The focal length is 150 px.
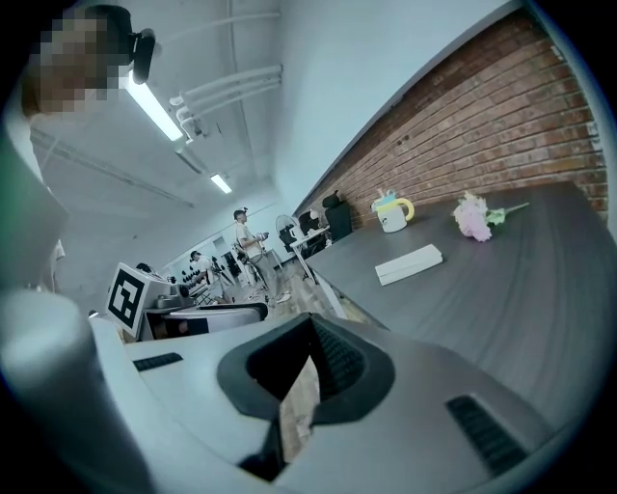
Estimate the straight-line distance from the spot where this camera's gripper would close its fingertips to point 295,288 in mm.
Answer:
2604

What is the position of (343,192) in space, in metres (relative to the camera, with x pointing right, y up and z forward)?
(0.429, 0.654, 1.775)

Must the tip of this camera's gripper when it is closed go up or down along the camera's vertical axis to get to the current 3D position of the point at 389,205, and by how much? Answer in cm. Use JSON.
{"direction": "up", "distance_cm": 22.8}

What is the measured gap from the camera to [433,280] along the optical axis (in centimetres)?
24.9

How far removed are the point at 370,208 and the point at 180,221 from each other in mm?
5509

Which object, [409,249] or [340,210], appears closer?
[409,249]

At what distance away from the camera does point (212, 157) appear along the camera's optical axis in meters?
2.079

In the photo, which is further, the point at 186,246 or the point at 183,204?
the point at 186,246

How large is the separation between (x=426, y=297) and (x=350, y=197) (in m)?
1.638

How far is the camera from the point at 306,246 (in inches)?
103.37

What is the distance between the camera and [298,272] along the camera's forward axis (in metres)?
3.353

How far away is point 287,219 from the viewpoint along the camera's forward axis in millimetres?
3545

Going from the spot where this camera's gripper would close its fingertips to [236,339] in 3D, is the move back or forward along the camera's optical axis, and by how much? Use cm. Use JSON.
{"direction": "back", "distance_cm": 4.8}

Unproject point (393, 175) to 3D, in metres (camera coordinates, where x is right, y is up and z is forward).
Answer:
(0.665, 0.545, 1.001)

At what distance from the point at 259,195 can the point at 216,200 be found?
4.810ft

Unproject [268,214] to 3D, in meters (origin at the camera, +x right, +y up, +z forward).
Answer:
(-1.348, 0.943, 4.572)

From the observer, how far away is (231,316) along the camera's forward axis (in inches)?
4.99

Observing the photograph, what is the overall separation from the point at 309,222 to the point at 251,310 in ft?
7.800

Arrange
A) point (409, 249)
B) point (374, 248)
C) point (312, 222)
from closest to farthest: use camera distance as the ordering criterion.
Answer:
point (409, 249) → point (374, 248) → point (312, 222)

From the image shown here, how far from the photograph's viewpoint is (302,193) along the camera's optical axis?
276.6 centimetres

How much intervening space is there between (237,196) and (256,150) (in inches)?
74.50

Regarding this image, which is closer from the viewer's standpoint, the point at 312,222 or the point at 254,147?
the point at 312,222

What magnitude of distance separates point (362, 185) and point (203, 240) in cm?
487.4

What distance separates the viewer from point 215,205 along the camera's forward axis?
4.199m

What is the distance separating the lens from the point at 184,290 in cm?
16.2

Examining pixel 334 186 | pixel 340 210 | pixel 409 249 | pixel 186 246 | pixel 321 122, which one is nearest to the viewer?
pixel 409 249

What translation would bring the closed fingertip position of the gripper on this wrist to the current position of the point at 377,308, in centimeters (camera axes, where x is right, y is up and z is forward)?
(14.9, -8.3, 16.9)
